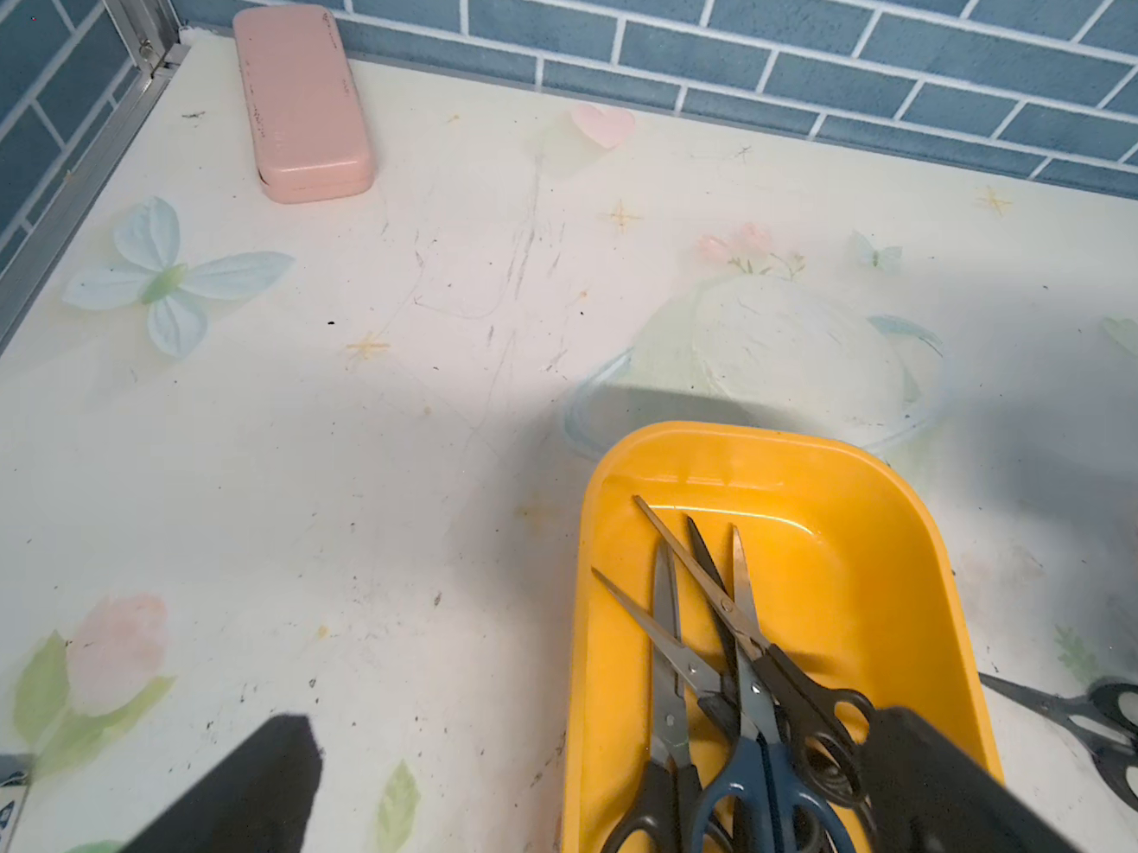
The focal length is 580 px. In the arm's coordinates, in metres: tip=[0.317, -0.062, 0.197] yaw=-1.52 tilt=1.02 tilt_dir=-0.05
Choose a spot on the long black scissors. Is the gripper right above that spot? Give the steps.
Long black scissors: pixel (1128, 747)
Spot straight below the gripper: (516, 740)
Offset right in the image ≈ 0.308 m
Offset up in the image ≈ -0.002 m
Image right, in the arm's axes = (cos(yaw), sin(yaw)) = (cos(-1.52), sin(-1.52)) = (0.051, -0.999)
Image up, in the arm's axes = (-sin(yaw), cos(yaw)) = (0.999, 0.051)
Move = offset right × image right + offset up × image up = 0.308 × (0.051, -0.999) + (-0.002) × (0.999, 0.051) = (0.014, -0.308) m
New position = tip + move = (0.317, -0.062) + (0.014, -0.308) = (0.331, -0.370) m
Length of the move = √(0.014² + (-0.308)²) = 0.308 m
Lined up (within 0.02 m)? 0.308 ≥ 0.02, so no
